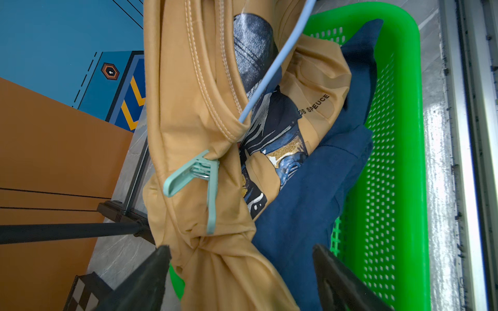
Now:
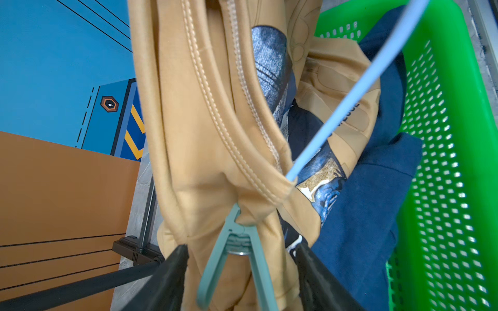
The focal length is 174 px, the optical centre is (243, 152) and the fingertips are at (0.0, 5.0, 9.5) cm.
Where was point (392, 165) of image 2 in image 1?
[344, 146]
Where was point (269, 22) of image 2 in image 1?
[255, 11]
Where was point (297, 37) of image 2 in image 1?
[286, 31]
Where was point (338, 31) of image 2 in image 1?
[326, 34]
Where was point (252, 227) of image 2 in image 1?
[214, 161]
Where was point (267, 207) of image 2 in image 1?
[224, 143]
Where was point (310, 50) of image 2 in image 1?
[298, 46]
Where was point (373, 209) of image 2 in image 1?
[323, 179]
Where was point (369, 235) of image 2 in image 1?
[316, 199]
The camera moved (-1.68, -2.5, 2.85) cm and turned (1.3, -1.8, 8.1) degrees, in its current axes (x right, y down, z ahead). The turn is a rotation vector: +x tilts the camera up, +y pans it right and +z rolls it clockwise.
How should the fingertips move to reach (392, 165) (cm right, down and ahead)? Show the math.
Same point in image 1: (344, 146)
Lens distortion: small
Without the rotation = (344, 146) rotated by (-1.3, 1.8, -8.1) degrees = (350, 135)
Shift in x = 350 - 392 = -42 px
Pixels from centre = 350 - 243 = 107 px
Depth = (focal length × move right - pixels from centre × move ahead) / shift = (174 × (-1.68) - 107 × 2.85) / (-42) = (-292.32 - 304.95) / (-42) = -597.27 / (-42) = 14.2 cm
Right of the camera = (x - centre x) × depth / focal length = (392 - 243) × 14.2 / 174 = 12.2 cm
Down from the camera = (y - centre y) × depth / focal length = (165 - 152) × 14.2 / 174 = 1.1 cm
From the fingertips = (right, down, depth) - fingertips = (12.2, 1.1, 14.2) - (0.0, 5.0, 9.5) = (12.2, -3.9, 4.7) cm
Would the fingertips close on that exact spot? no
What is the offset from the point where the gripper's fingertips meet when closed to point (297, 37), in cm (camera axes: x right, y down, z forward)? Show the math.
Same point in image 1: (286, 31)
Lens distortion: small
Without the rotation = (286, 31) rotated by (-1.3, 1.8, -8.1) degrees = (274, 31)
Shift in x = 274 - 297 = -23 px
Pixels from centre = 274 - 243 = 31 px
Depth = (focal length × move right - pixels from centre × move ahead) / shift = (174 × (-1.68) - 31 × 2.85) / (-23) = (-292.32 - 88.35) / (-23) = -380.67 / (-23) = 16.6 cm
Right of the camera ≈ 5.0 cm
Down from the camera ≈ -10.3 cm
From the fingertips = (right, down, depth) - fingertips = (5.0, -10.3, 16.6) - (0.0, 5.0, 9.5) = (5.0, -15.3, 7.1) cm
Would the fingertips close on that exact spot? no
